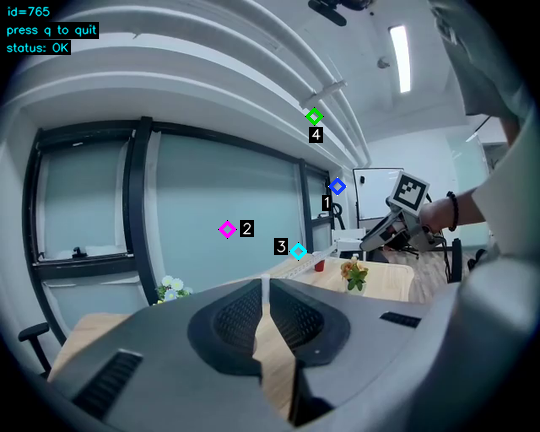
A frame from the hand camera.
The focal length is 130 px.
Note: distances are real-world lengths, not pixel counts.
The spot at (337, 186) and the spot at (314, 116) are 1399 millimeters apart.
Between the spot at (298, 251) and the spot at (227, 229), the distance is 985 millimeters.
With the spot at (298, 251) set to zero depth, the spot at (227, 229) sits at -593 millimeters.
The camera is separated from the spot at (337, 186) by 2118 millimeters.
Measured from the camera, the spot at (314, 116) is 1078 millimeters away.
